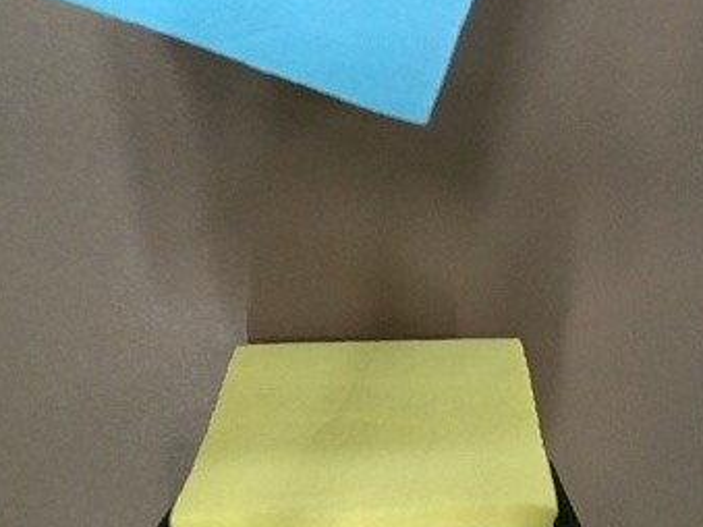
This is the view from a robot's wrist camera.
What's the camera's distance to the spot at pixel x=386, y=198?
Answer: 17.5 centimeters.
dist the spot at pixel x=204, y=490 to the spot at pixel x=643, y=266?
Answer: 10.8 centimeters.
Tell me how far into the scene the spot at pixel x=488, y=399 sits, measured from the camera.
Answer: 15.0 centimeters.
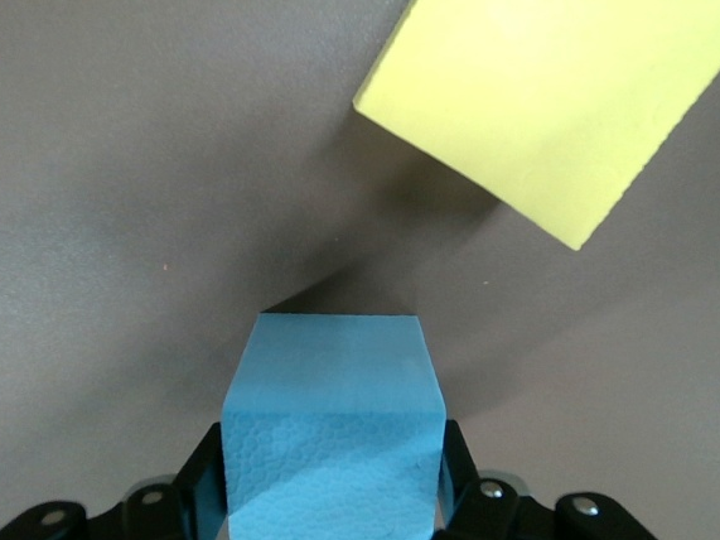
What's the camera's distance to the spot at pixel x=293, y=390?
Answer: 13.4 centimeters.
dist the spot at pixel x=267, y=495 to the spot at pixel x=204, y=492?
Answer: 1.7 centimeters.
Tell me how far into the scene the spot at pixel x=660, y=111 sits, measured from the camera.
Answer: 10.0 centimeters.
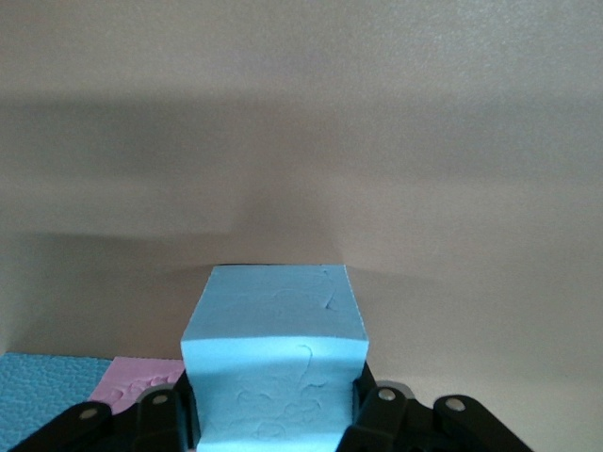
What's the camera's distance to the spot at pixel x=240, y=434?
Answer: 12.6 centimeters.
dist the spot at pixel x=403, y=338 to the spot at pixel x=386, y=208?
Answer: 7.2 centimeters.
Tell me how far into the scene the spot at pixel x=508, y=129 sits, measured from the camera.
Answer: 14.5 centimeters.
